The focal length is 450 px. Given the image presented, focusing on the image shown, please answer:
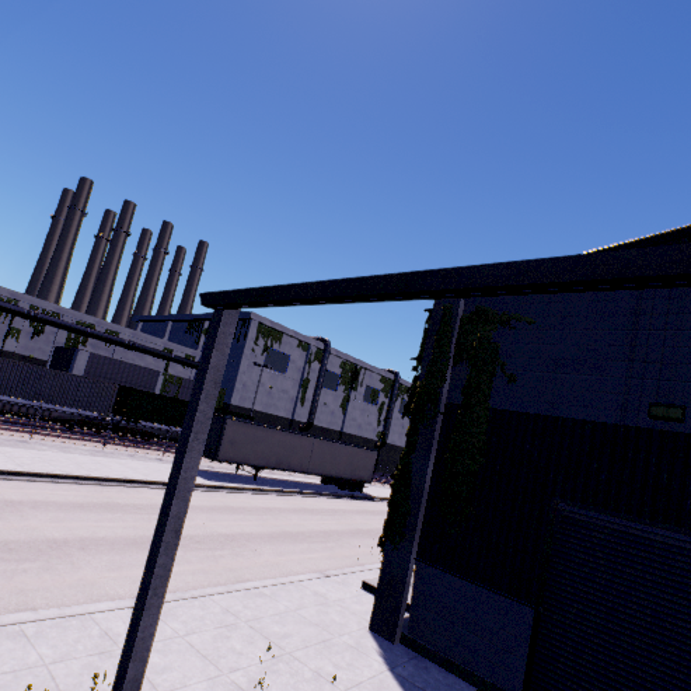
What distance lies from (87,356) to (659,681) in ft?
145

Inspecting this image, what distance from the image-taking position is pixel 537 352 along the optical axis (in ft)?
30.5

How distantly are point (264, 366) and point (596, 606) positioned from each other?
4362 cm

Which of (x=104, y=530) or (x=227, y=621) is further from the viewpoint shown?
(x=104, y=530)

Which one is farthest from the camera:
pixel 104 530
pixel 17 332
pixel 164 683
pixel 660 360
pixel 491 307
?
pixel 17 332

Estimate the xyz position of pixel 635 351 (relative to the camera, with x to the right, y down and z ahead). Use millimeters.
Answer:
(5131, 132, 8235)

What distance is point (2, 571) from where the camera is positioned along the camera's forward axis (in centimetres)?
858

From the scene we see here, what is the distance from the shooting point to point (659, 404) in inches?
301

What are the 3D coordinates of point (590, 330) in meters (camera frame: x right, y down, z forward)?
(4.65, -0.26, 8.81)

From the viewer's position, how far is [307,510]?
931 inches

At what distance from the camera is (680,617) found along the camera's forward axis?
6874 mm

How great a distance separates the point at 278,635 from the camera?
8.18 m

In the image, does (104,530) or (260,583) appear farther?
(104,530)

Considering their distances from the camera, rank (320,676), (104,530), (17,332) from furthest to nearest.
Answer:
1. (17,332)
2. (104,530)
3. (320,676)

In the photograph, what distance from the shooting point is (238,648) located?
7.38 meters

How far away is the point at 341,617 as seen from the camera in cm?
978

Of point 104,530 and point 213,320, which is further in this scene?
point 104,530

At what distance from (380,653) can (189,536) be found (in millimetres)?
8028

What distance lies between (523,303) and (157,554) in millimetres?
8340

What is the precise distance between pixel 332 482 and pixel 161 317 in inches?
1656

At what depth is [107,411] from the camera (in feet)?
107

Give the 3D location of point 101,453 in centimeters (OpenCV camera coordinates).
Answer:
(-1484, 660, 2617)

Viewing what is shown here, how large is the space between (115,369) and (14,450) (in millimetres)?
23677
